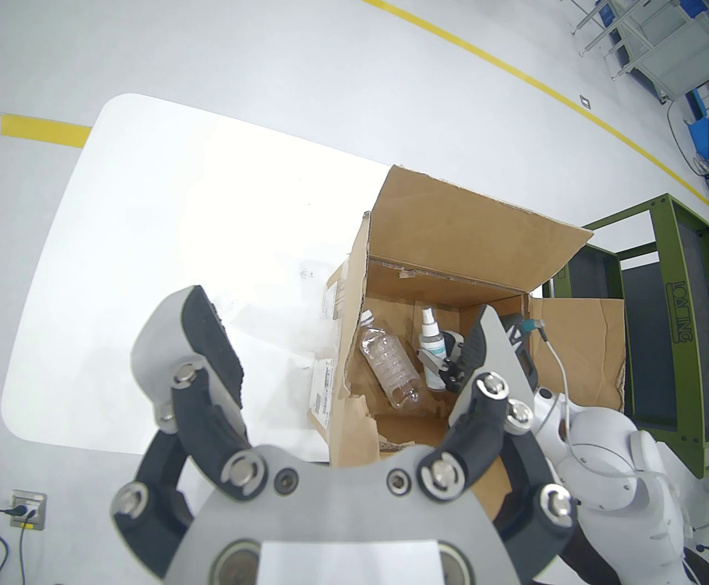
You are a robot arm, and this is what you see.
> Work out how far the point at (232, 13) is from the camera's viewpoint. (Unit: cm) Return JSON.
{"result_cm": 120.6}
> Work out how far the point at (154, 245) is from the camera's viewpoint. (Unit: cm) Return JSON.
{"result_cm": 41.8}
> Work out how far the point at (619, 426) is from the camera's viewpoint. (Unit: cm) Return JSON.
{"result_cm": 27.1}
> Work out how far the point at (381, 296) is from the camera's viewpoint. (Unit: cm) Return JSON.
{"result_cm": 51.2}
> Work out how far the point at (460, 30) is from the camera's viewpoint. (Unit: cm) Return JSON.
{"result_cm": 171.0}
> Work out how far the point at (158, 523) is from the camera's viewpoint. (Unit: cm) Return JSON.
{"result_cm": 6.0}
